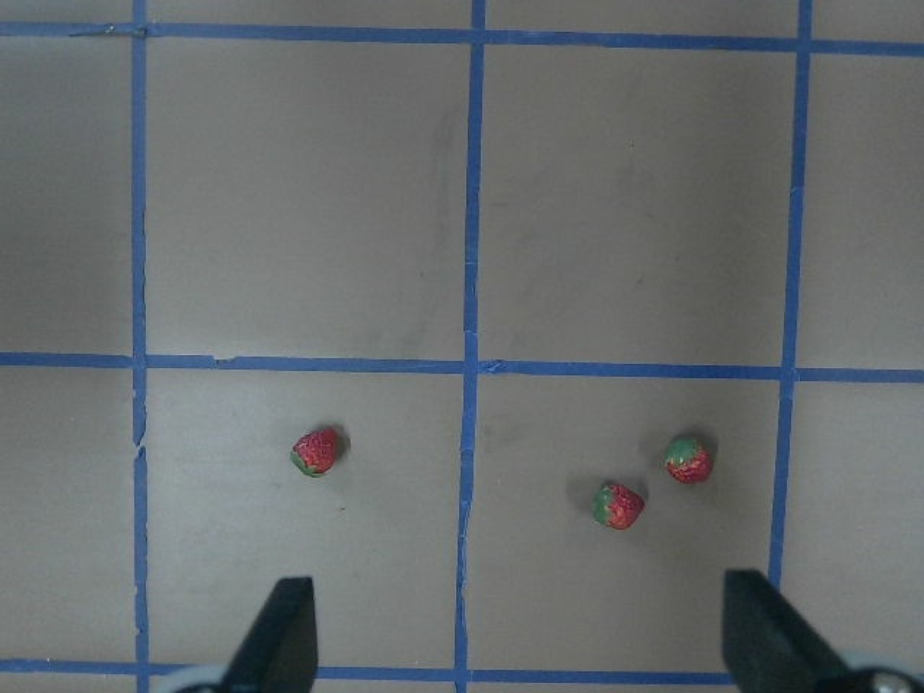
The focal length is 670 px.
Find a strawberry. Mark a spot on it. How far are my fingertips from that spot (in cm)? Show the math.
Where the fingertips would meet: pixel (514, 590), depth ≈ 16.0 cm
Strawberry: pixel (315, 451), depth ≈ 47.1 cm
Forward = object depth - fingertip depth = 47.1 - 16.0 = 31.1 cm
Right of the fingertips ≈ -11.6 cm
Down from the fingertips ≈ 1.4 cm
Total distance = √(forward² + right² + down²) = √(31.1² + (-11.6)² + 1.4²) = 33.2 cm
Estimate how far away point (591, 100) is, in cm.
48.0
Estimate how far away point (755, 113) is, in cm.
48.1
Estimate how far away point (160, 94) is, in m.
0.476
